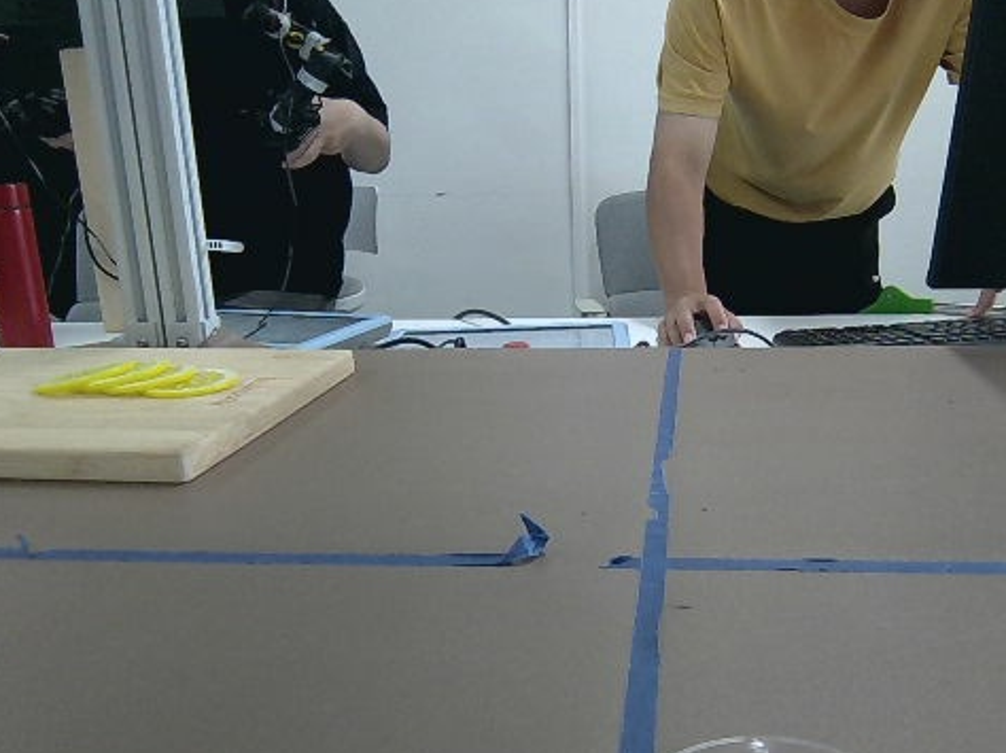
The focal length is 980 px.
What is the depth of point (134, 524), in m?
0.444
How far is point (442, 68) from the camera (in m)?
2.533
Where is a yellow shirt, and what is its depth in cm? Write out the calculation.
Pixel: (813, 88)
Edges: (668, 38), (930, 76)
Size in pixels = sqrt((930 - 668)**2 + (76 - 38)**2) = 265 px
Physical size ~ 40.3 cm
Depth = focal length * physical size / size in pixels = 980 * 40.3 / 265 = 149.0 cm
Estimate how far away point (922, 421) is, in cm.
57.0
